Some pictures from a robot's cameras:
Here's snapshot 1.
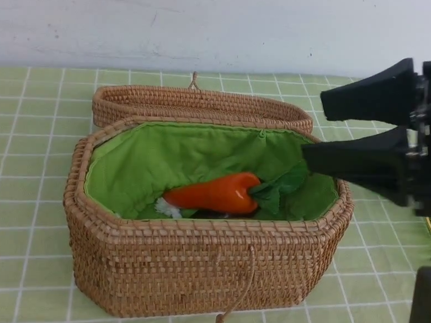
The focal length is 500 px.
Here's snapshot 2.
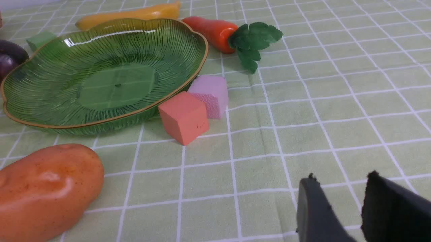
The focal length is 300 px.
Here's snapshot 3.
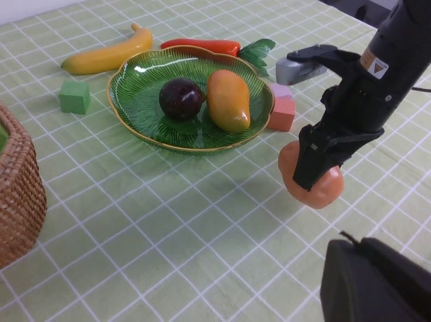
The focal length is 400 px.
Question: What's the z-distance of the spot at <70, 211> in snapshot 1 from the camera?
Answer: Looks like 41.9 centimetres.

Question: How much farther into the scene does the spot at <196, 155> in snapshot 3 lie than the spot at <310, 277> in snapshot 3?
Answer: Something like 9.0 centimetres.

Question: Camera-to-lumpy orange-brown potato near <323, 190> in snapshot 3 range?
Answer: Roughly 45.7 centimetres from the viewpoint.

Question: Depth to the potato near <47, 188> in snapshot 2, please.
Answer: 22.4 centimetres or so.

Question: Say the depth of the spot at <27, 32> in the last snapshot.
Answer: Approximately 70.2 centimetres.

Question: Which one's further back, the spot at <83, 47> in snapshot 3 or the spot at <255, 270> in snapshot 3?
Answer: That's the spot at <83, 47> in snapshot 3.

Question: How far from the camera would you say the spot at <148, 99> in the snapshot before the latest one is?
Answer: The depth is 37.6 centimetres.

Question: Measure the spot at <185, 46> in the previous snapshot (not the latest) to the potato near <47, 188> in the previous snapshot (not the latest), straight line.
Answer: Roughly 27.6 centimetres in a straight line.

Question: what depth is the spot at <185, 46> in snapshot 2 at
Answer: 43.6 centimetres from the camera.

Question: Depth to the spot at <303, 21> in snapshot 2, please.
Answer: Its depth is about 49.1 centimetres.

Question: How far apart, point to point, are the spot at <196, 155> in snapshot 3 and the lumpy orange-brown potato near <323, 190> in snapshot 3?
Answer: Somewhere around 16.8 centimetres.

